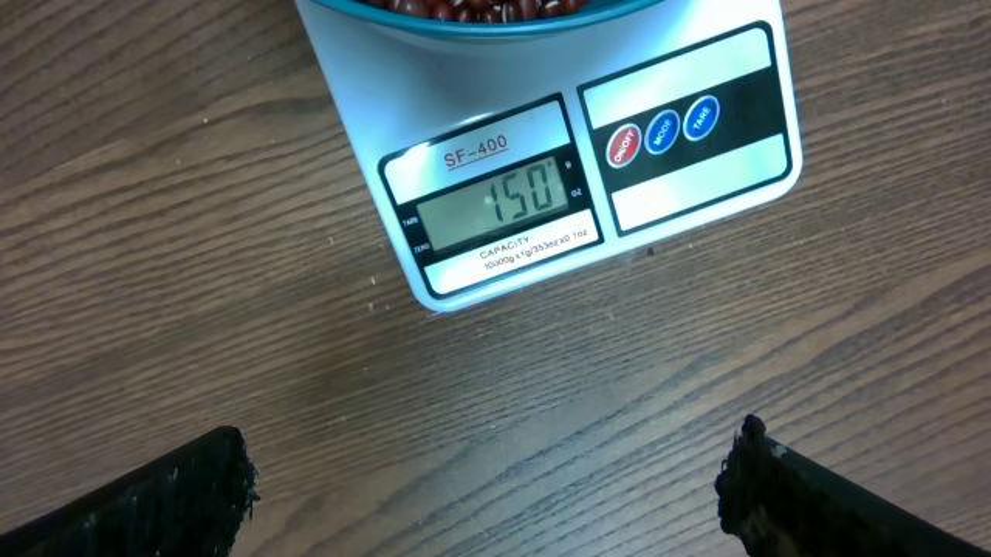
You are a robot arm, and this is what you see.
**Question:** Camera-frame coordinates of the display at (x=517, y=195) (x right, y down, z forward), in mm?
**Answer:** (7, -30, 181)

